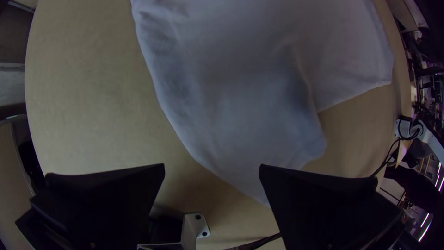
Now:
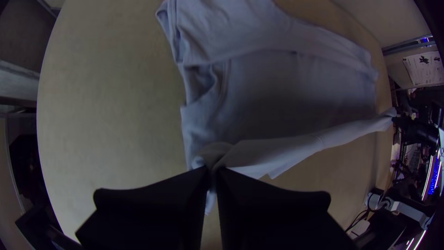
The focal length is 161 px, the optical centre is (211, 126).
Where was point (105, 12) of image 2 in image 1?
out of view
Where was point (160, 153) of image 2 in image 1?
[117, 50]
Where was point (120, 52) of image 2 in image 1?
out of view
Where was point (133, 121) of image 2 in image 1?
[93, 34]
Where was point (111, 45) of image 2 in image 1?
out of view
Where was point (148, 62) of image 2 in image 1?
out of view
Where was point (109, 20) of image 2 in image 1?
out of view
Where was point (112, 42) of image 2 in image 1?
out of view
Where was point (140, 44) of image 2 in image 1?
out of view
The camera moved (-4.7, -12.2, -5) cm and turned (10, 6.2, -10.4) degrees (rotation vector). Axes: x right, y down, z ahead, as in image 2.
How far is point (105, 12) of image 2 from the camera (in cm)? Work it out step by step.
Match in image 1: out of view, so can't triangulate
Depth by eye ~ 18.1 cm
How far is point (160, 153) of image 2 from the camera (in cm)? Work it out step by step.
Match in image 1: (117, 50)
Lens distortion: too large to triangulate
Depth by eye ~ 20.7 cm
